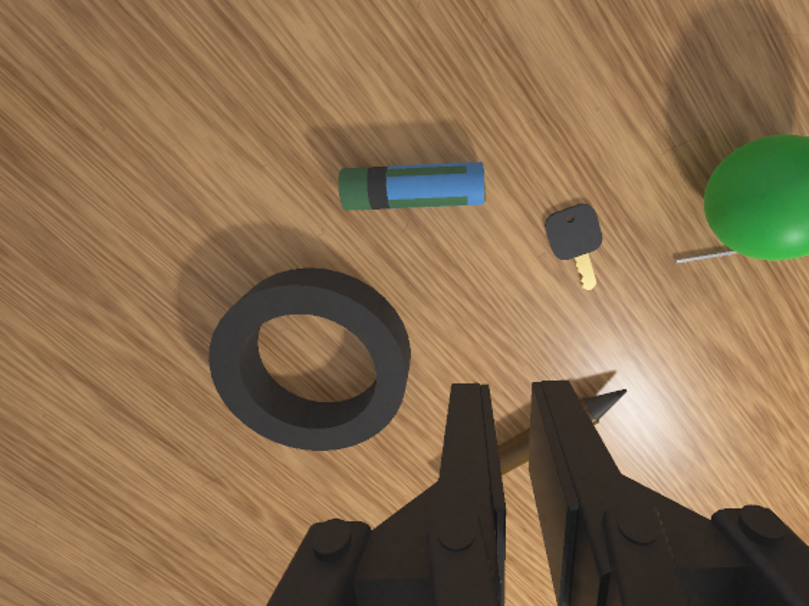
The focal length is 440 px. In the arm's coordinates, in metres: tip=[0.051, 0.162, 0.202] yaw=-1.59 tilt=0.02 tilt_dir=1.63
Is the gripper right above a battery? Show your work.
Battery: pixel (411, 185)
Going straight down, the gripper lands at: (479, 219)
Error right in the image ≈ -0.032 m
Error up in the image ≈ 0.022 m
Image right, in the arm's axes = (cos(yaw), sin(yaw)) = (cos(-1.59), sin(-1.59)) = (-0.019, -1.000)
Image up, in the arm's axes = (-sin(yaw), cos(yaw)) = (1.000, -0.019)
Move = error right · image right + error up · image up = -0.032 · (-0.019, -1.000) + 0.022 · (1.000, -0.019) = (0.023, 0.032) m
Target = tip + move = (0.051, 0.162) + (0.023, 0.032) = (0.074, 0.194) m
Distance to move = √(0.023² + 0.032²) = 0.039 m
Lined up (within 0.02 m)? 0.039 ≥ 0.02, so no
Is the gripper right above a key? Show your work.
Key: pixel (575, 239)
Going straight down, the gripper lands at: (479, 219)
Error right in the image ≈ 0.051 m
Error up in the image ≈ -0.012 m
Image right, in the arm's axes = (cos(yaw), sin(yaw)) = (cos(-1.59), sin(-1.59)) = (-0.019, -1.000)
Image up, in the arm's axes = (-sin(yaw), cos(yaw)) = (1.000, -0.019)
Move = error right · image right + error up · image up = 0.051 · (-0.019, -1.000) + (-0.012) · (1.000, -0.019) = (-0.013, -0.051) m
Target = tip + move = (0.051, 0.162) + (-0.013, -0.051) = (0.038, 0.111) m
Distance to move = √((-0.013)² + (-0.051)²) = 0.053 m
Lined up (within 0.02 m)? 0.053 ≥ 0.02, so no
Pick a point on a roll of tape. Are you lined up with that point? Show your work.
Roll of tape: pixel (288, 408)
Going straight down, the gripper lands at: (479, 219)
Error right in the image ≈ -0.118 m
Error up in the image ≈ -0.111 m
Image right, in the arm's axes = (cos(yaw), sin(yaw)) = (cos(-1.59), sin(-1.59)) = (-0.019, -1.000)
Image up, in the arm's axes = (-sin(yaw), cos(yaw)) = (1.000, -0.019)
Move = error right · image right + error up · image up = -0.118 · (-0.019, -1.000) + (-0.111) · (1.000, -0.019) = (-0.109, 0.120) m
Target = tip + move = (0.051, 0.162) + (-0.109, 0.120) = (-0.058, 0.282) m
Distance to move = √((-0.109)² + 0.120²) = 0.162 m
Lined up (within 0.02 m)? 0.162 ≥ 0.02, so no
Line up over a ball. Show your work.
Ball: pixel (780, 197)
Going straight down, the gripper lands at: (479, 219)
Error right in the image ≈ 0.120 m
Error up in the image ≈ 0.019 m
Image right, in the arm's axes = (cos(yaw), sin(yaw)) = (cos(-1.59), sin(-1.59)) = (-0.019, -1.000)
Image up, in the arm's axes = (-sin(yaw), cos(yaw)) = (1.000, -0.019)
Move = error right · image right + error up · image up = 0.120 · (-0.019, -1.000) + 0.019 · (1.000, -0.019) = (0.017, -0.120) m
Target = tip + move = (0.051, 0.162) + (0.017, -0.120) = (0.068, 0.042) m
Distance to move = √(0.017² + (-0.120)²) = 0.121 m
Already lined up (within 0.02 m)? 0.121 ≥ 0.02, so no
